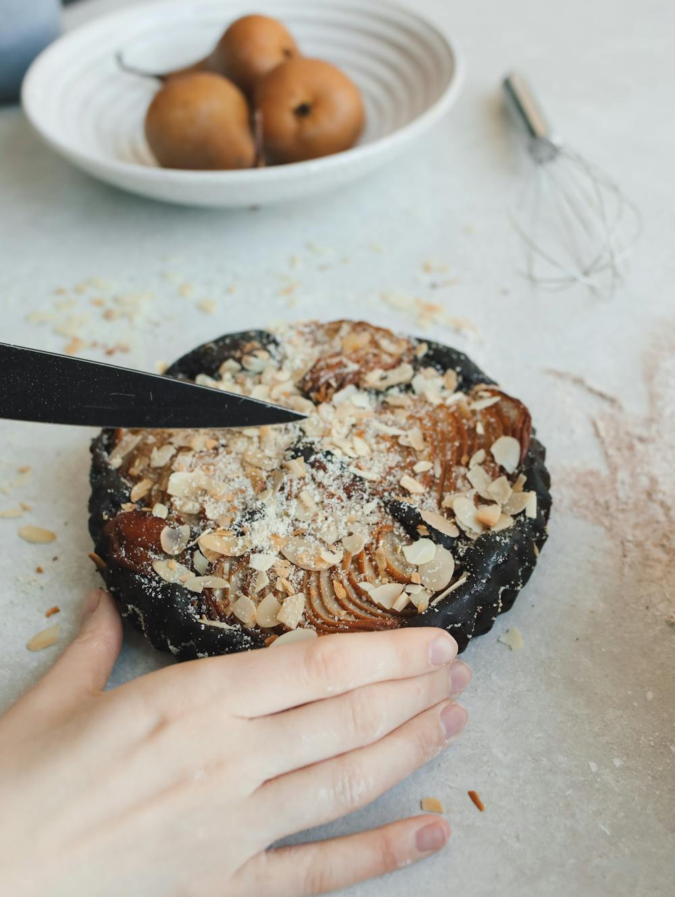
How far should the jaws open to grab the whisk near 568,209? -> 6.7 cm
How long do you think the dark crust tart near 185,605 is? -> 19.0 cm
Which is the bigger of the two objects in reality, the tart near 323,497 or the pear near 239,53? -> The tart
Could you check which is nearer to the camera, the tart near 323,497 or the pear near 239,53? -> The tart
